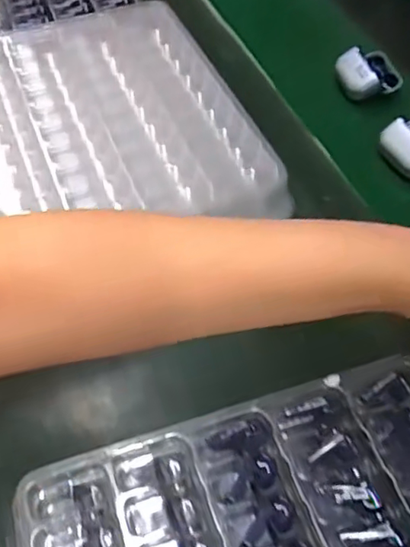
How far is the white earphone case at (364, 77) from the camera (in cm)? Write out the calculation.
Edges: (336, 77), (402, 77)
Actual size ≈ 6.4 cm
Apparent size = 402 − 336 = 66 px
Focal length ≈ 570 px
Distance = focal length × actual size ÷ apparent size = 570 × 6.4 ÷ 66 = 55.3 cm
